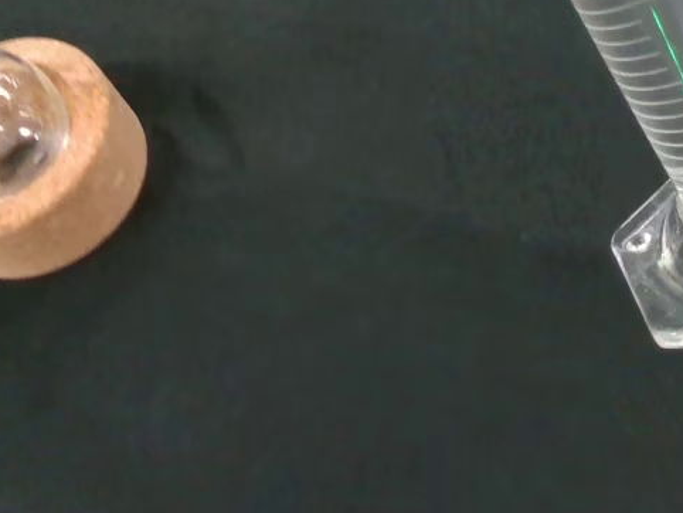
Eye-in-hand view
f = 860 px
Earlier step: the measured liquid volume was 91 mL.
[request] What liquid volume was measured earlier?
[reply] The measured liquid volume was 91 mL.
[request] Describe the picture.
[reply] A round glass object sits in a cork ring at the left, and part of a clear graduated cylinder with a flat base is at the right, on a dark surface.
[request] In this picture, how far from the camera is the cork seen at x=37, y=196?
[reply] around 27.0 centimeters
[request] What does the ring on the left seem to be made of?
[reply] It seems to be made of cork.
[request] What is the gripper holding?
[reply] Nothing that can be seen
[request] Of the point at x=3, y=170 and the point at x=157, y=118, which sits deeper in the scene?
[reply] the point at x=157, y=118
